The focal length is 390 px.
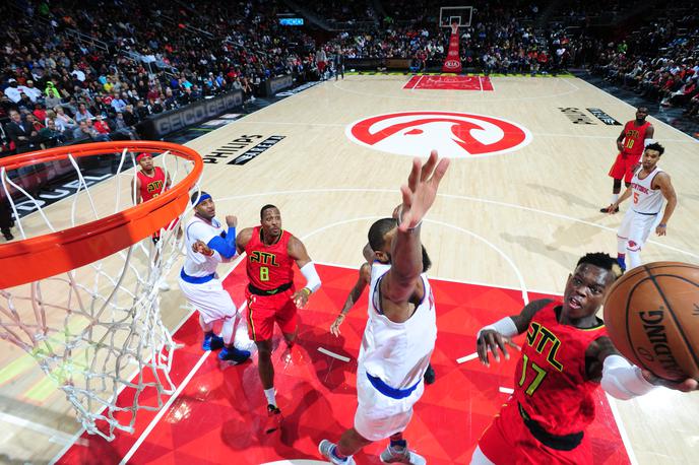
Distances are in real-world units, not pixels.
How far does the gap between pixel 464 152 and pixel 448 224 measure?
3905 mm

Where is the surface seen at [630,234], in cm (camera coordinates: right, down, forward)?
(332, 2, 467)

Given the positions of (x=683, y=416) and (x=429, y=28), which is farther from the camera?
(x=429, y=28)

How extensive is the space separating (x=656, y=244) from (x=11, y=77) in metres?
16.0

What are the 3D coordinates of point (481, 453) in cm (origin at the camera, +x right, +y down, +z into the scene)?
(75, 125, 224)

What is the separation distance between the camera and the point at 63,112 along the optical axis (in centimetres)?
1037

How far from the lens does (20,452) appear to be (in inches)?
123

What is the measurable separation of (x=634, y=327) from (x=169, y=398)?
353 centimetres

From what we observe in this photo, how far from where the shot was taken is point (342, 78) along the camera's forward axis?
852 inches

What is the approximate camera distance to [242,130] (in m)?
12.0

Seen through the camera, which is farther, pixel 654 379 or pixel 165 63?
pixel 165 63

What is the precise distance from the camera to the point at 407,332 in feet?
6.82

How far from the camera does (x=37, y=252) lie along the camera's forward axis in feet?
5.90

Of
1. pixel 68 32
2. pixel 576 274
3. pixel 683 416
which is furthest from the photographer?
pixel 68 32

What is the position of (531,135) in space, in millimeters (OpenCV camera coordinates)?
(5090, -2708, 11023)

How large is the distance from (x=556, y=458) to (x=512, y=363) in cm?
188

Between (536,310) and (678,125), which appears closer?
(536,310)

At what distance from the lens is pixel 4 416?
134 inches

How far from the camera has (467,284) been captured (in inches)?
195

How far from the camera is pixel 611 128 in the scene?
11523mm

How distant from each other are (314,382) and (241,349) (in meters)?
0.84

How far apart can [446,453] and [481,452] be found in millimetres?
909

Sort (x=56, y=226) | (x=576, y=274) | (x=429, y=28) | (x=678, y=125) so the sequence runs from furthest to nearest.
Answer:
(x=429, y=28), (x=678, y=125), (x=56, y=226), (x=576, y=274)
